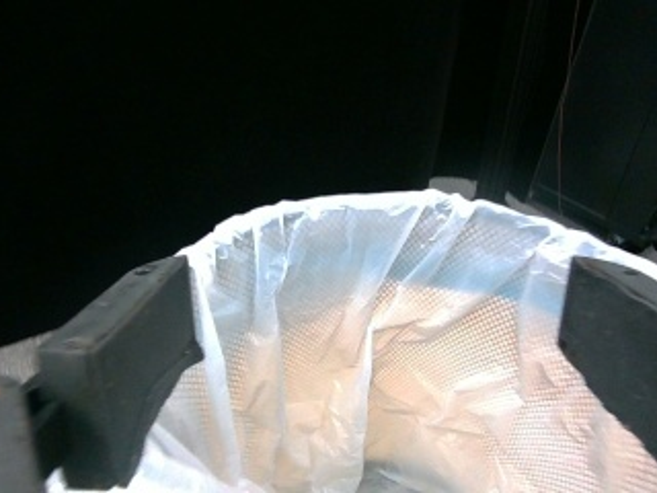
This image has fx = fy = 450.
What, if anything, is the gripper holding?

The gripper isn't holding anything.

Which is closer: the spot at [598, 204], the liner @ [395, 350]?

the liner @ [395, 350]

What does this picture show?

A mesh bin lined with a thin, whitish plastic bag is seen between two dark gripper fingers, against a very dark background.

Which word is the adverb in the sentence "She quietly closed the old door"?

Quietly

